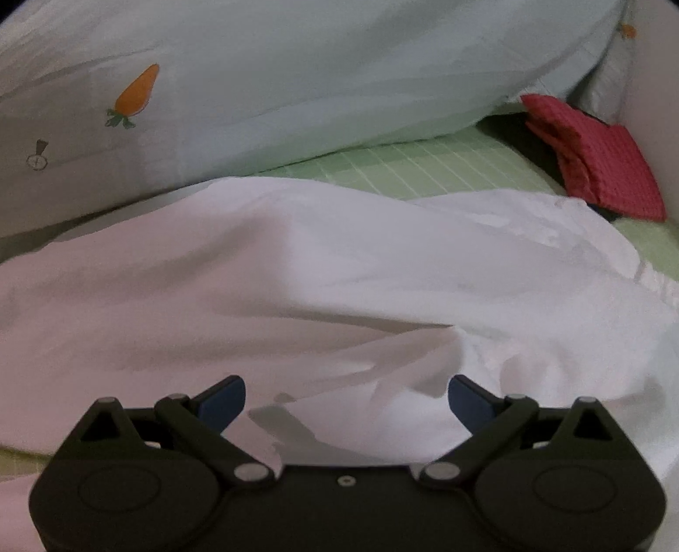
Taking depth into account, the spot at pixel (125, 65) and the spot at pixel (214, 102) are 4.1 inches apart.
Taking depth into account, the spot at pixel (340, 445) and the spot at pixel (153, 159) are 12.8 inches apart.
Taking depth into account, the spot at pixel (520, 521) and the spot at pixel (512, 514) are 0.1 inches apart.
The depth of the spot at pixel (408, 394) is 6.7 inches.
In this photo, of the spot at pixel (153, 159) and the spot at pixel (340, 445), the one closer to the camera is the spot at pixel (340, 445).
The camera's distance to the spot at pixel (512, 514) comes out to 1.5 inches.
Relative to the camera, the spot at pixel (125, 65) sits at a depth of 8.0 inches.
